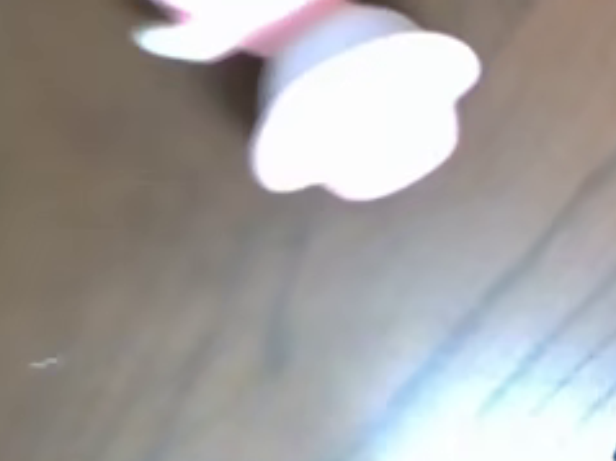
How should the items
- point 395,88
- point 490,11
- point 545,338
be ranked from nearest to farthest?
point 395,88
point 490,11
point 545,338

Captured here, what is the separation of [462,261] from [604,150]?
0.057 m

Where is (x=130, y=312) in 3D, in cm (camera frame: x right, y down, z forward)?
(-5.7, 2.6, 26.8)

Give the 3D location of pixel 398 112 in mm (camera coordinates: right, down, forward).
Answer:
(23, -32, 222)

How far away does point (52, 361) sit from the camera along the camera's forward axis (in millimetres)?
269

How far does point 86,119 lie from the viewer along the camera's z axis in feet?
0.839

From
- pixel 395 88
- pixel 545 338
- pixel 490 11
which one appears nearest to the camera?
pixel 395 88

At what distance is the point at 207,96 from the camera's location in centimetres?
25.8

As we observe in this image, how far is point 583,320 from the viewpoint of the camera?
0.930ft

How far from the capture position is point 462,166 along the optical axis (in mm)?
270

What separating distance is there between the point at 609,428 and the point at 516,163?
0.092m

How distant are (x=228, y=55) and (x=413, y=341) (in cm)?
10.9

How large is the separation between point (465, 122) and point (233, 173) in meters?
0.075

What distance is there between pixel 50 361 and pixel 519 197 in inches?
6.25

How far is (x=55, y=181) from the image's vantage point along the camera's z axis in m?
0.258

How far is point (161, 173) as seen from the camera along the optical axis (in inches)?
10.29

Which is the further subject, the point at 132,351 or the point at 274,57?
the point at 132,351

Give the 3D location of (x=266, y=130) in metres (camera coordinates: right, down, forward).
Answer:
(-0.011, -0.027, 0.225)

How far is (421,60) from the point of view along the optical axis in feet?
0.715

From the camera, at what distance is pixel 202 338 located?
0.893ft

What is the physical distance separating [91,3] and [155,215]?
6.9cm

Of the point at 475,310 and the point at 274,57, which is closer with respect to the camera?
the point at 274,57

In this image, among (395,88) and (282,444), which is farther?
(282,444)
